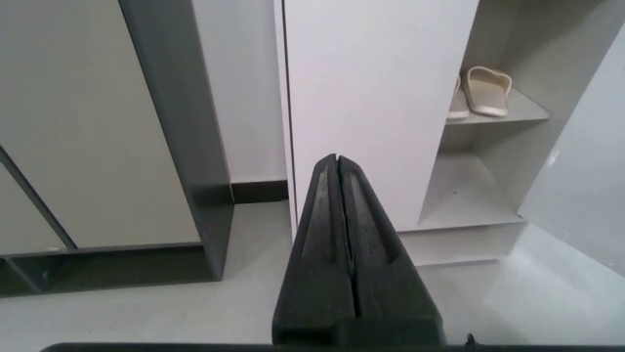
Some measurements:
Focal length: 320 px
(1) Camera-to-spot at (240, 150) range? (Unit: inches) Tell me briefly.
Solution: It's about 24.1 inches away.
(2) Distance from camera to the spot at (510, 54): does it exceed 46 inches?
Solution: no
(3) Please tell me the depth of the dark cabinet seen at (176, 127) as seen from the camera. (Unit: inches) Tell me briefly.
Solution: The dark cabinet seen at (176, 127) sits about 15.0 inches away.
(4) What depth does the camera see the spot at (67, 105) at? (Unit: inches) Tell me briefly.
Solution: Roughly 13.0 inches from the viewpoint.
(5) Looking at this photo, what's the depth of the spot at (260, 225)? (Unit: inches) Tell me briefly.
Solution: Somewhere near 25.2 inches.
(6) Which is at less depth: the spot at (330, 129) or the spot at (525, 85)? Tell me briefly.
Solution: The spot at (330, 129).
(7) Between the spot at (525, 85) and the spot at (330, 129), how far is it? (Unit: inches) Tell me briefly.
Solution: 13.3 inches
